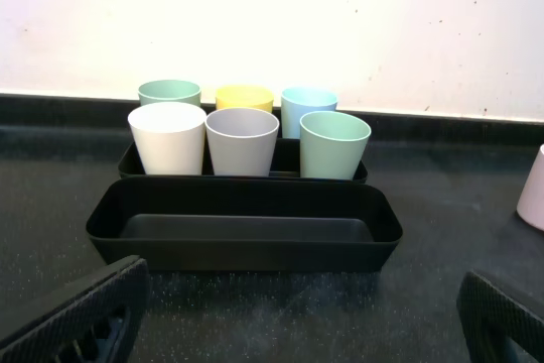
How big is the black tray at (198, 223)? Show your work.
Physical size ≈ 27.7 cm
Opposite edges: (88, 221), (400, 227)
Size in pixels = √((400 - 88)² + (227 - 221)²) = 312 px
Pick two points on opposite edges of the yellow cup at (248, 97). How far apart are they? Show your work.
Physical size ≈ 8.0 cm
Opposite edges: (215, 96), (273, 99)
Size in pixels = √((273 - 215)² + (99 - 96)²) = 58 px
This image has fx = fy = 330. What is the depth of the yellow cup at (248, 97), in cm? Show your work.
Distance from the camera = focal length × physical size / size in pixels = 330 × 8.0 / 58 = 45.5 cm
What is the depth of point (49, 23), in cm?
45.1
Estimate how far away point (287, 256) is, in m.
0.29
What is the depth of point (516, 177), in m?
0.50
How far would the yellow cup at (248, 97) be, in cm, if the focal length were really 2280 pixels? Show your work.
Distance from the camera = focal length × physical size / size in pixels = 2280 × 8.0 / 58 = 314.5 cm
